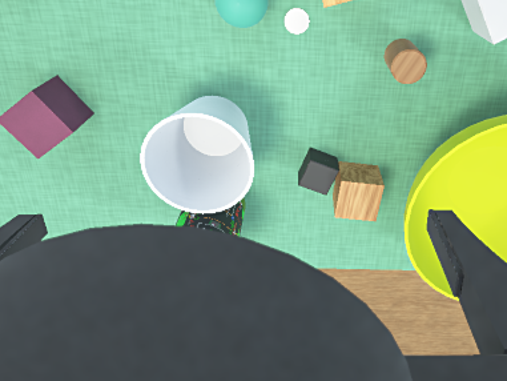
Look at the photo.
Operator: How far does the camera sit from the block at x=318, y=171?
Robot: The block at x=318, y=171 appears at a camera distance of 434 millimeters.
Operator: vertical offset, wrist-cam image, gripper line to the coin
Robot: The vertical component of the coin's offset from the gripper axis, in the wrist image, is 2 millimeters up.
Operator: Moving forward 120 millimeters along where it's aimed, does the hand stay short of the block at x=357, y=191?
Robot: yes
